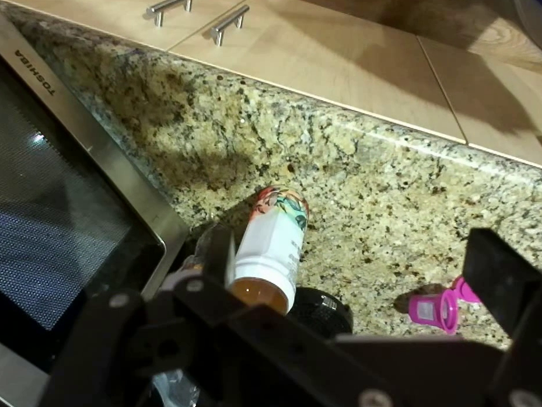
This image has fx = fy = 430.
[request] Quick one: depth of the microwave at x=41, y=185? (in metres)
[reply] 0.379 metres
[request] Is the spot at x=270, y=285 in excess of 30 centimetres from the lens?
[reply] Yes
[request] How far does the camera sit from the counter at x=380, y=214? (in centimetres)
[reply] 49.1 centimetres
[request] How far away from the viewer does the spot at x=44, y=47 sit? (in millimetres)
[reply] 452 millimetres
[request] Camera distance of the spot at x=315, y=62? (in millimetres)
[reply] 590 millimetres
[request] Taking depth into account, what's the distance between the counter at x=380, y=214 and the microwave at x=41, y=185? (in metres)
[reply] 0.348 metres
